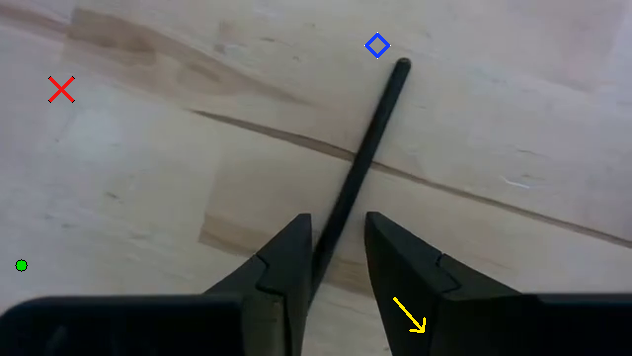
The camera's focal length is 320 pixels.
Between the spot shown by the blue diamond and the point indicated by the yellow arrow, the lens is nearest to the point indicated by the yellow arrow.
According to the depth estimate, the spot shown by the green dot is 122 millimeters from the camera.
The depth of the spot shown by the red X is 117 millimeters.
